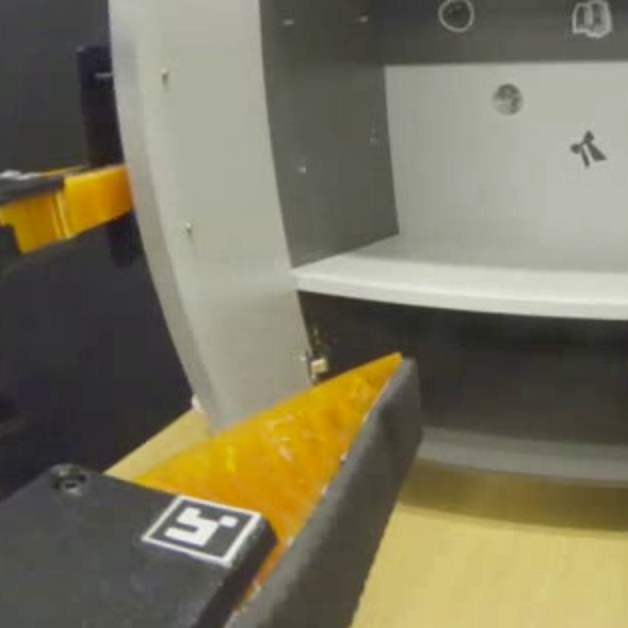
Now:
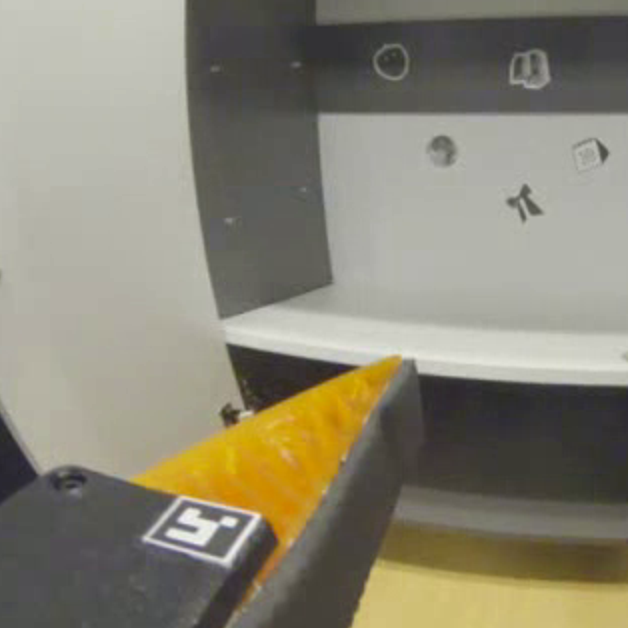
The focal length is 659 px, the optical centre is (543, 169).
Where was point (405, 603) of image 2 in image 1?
[462, 554]
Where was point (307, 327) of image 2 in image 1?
[377, 272]
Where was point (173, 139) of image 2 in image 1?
[250, 88]
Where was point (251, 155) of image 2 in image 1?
[321, 106]
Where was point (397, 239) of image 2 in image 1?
[462, 188]
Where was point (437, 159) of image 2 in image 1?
[502, 107]
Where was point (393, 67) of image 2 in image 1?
[457, 19]
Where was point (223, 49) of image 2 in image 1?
[295, 3]
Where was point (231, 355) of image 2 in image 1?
[302, 301]
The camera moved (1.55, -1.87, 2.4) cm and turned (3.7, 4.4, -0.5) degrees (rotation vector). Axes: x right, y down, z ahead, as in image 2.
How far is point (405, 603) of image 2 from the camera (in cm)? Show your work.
Same point in image 1: (462, 554)
Lens distortion: too large to triangulate
Depth ≈ 59.2 cm
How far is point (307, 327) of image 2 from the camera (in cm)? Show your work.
Same point in image 1: (377, 272)
Lens distortion: too large to triangulate
Depth ≈ 62.4 cm
